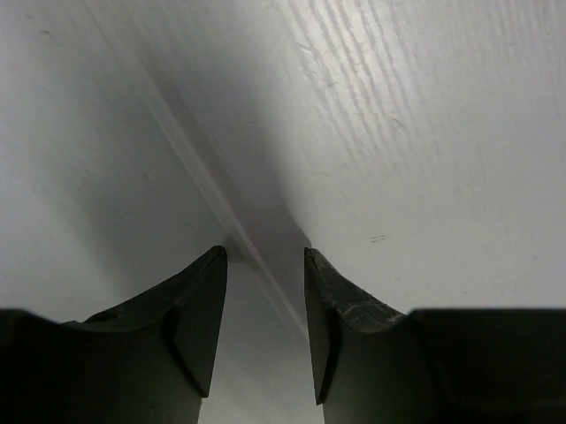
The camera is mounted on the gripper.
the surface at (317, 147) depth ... 13 cm.
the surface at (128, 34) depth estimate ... 11 cm.
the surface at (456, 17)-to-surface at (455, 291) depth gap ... 5 cm.
